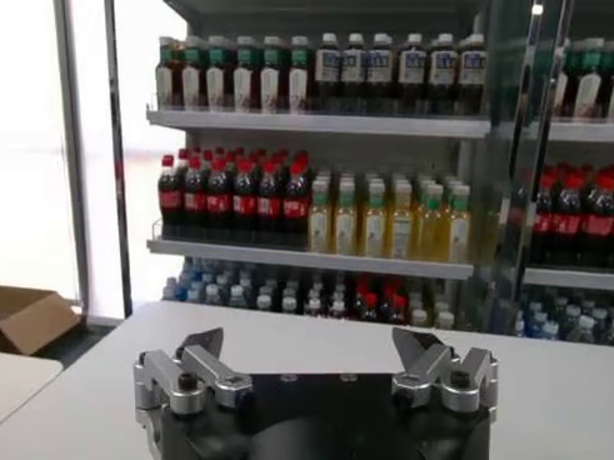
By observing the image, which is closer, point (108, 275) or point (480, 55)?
point (480, 55)

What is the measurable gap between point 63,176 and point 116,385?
1766 mm

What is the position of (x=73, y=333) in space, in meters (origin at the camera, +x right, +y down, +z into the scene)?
(-1.174, 0.517, 1.992)

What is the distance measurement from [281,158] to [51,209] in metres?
1.336

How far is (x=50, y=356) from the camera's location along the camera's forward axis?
1.814 meters

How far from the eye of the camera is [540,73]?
0.873 meters

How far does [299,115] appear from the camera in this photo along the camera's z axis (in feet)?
3.463

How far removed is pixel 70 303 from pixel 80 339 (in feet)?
0.621

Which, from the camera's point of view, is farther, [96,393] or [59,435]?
[96,393]

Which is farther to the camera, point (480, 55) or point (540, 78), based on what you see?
point (480, 55)

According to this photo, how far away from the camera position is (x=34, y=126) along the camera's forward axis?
71.20 inches

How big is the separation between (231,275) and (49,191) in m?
1.181

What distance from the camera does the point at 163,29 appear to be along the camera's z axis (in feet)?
5.216

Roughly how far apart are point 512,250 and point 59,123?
1.852m

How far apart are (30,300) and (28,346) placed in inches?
14.79

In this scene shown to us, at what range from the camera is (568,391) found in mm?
460

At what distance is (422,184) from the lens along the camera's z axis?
1.120 metres

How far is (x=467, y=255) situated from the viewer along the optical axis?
1084 millimetres

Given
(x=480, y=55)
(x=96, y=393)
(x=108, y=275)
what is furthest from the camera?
(x=108, y=275)

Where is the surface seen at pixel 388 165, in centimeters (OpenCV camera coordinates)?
(26.9, -21.4, 139.5)

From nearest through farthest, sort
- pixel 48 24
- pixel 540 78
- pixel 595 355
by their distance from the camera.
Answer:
pixel 595 355 → pixel 540 78 → pixel 48 24

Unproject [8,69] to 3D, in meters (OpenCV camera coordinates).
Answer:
(-1.321, -0.710, 1.749)

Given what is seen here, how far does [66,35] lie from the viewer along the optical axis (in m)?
1.673
